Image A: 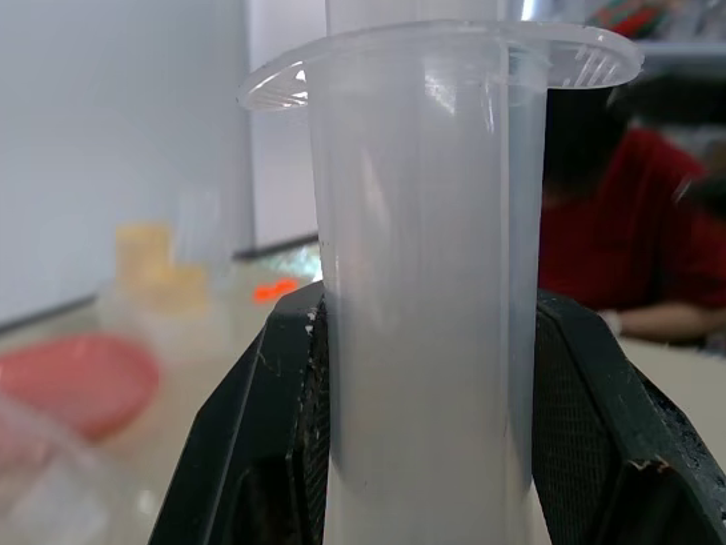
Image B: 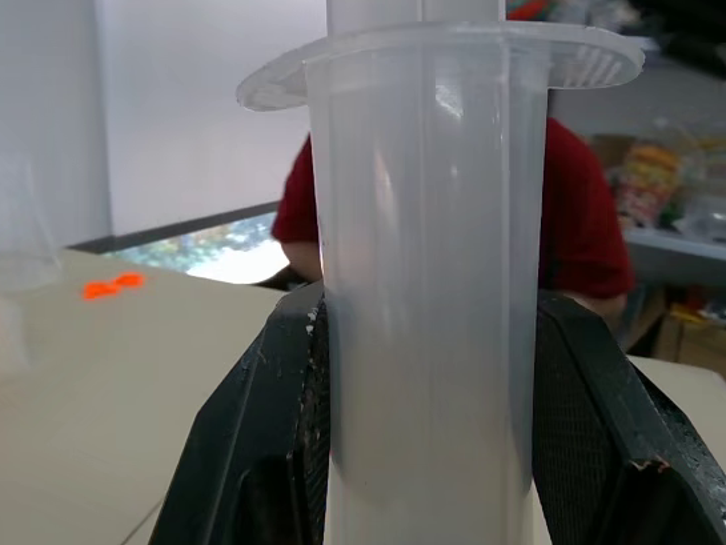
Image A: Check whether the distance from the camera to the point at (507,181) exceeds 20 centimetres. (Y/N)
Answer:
N
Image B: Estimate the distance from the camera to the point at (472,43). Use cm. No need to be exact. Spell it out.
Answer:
seven centimetres
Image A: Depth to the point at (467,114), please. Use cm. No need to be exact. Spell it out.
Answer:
seven centimetres
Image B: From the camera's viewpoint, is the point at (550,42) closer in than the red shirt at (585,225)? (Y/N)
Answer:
Y
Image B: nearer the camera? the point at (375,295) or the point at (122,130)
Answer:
the point at (375,295)
